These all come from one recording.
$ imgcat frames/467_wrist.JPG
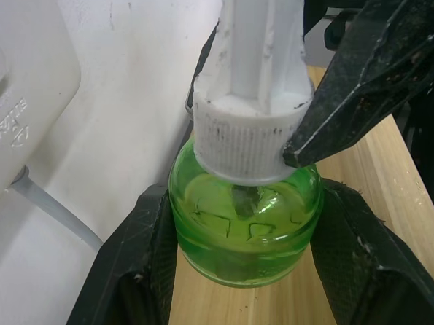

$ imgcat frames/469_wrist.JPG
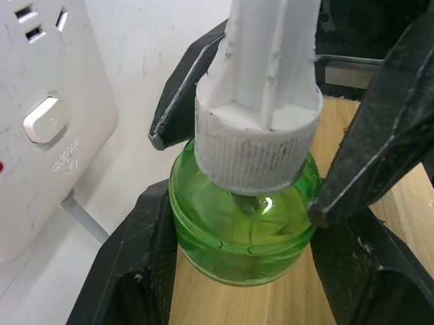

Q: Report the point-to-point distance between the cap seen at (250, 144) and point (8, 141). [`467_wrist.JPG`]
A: About 3.2 inches.
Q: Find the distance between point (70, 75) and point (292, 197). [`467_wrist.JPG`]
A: About 4.0 inches.
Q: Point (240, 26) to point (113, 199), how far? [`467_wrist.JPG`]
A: About 8.3 inches.
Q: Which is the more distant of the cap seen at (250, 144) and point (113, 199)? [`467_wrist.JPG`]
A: Point (113, 199).
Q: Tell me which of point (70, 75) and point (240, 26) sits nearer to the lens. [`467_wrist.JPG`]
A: Point (240, 26).
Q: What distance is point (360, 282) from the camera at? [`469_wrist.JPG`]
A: About 2.4 inches.
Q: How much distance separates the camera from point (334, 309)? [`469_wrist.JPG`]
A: About 2.8 inches.
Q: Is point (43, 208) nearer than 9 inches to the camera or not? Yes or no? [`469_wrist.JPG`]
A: Yes.
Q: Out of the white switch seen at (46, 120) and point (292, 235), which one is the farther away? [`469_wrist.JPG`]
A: The white switch seen at (46, 120).
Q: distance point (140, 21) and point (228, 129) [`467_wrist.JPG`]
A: About 8.4 inches.
